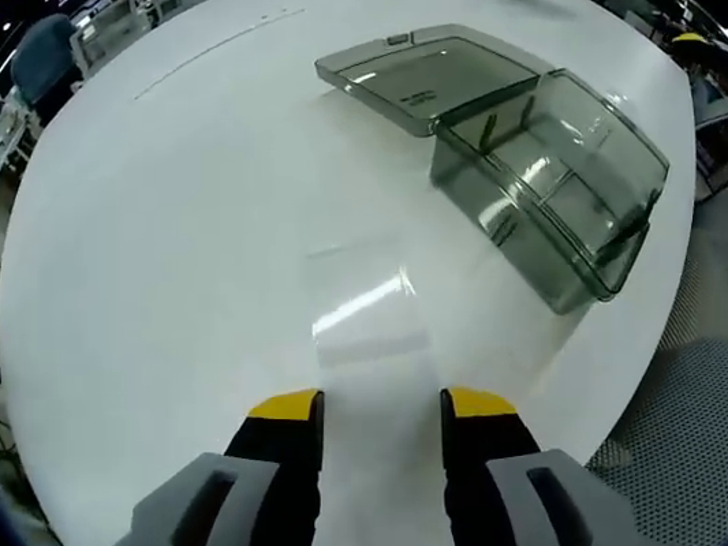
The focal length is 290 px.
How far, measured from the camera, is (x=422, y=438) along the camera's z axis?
115mm

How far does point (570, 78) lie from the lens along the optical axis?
0.142 metres

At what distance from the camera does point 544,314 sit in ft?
0.426

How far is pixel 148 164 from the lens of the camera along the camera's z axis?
0.187m

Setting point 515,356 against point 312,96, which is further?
point 312,96

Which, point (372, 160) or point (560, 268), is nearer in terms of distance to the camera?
point (560, 268)

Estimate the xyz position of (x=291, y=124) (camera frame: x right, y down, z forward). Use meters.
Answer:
(-0.054, -0.107, 0.185)

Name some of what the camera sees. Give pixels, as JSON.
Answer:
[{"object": "clear divider", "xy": [366, 309]}]

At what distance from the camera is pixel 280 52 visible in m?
0.233

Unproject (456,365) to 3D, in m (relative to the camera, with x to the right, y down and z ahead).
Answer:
(0.043, 0.044, 0.125)

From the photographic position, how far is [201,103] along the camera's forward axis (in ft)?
0.691

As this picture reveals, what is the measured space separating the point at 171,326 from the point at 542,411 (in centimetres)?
20.7

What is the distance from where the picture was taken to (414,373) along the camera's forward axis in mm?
126

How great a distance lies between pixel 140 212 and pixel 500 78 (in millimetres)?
296

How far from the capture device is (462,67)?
172 mm

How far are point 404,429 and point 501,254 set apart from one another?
102 millimetres

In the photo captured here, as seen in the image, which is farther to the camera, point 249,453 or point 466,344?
point 466,344

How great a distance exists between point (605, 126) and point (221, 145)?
0.982 ft
